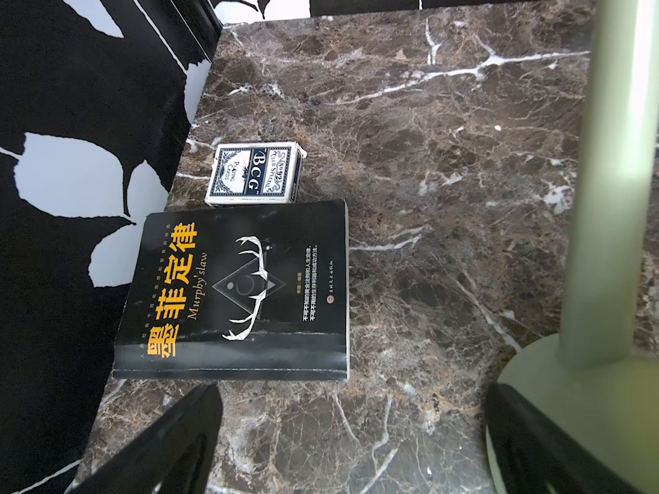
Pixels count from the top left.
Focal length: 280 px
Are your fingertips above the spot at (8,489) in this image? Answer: Yes.
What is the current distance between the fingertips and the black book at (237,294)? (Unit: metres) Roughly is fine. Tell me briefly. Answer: About 0.19 meters from the black book at (237,294).
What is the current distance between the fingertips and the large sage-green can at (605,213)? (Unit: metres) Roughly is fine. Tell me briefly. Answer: About 0.14 meters from the large sage-green can at (605,213).
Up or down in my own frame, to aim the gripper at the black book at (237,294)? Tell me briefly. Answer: It's down in the gripper's frame.
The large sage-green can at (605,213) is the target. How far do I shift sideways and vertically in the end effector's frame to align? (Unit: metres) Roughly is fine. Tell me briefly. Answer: Shift 0.12 meters right and 0.04 meters up.
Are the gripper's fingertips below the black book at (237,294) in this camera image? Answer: Yes.
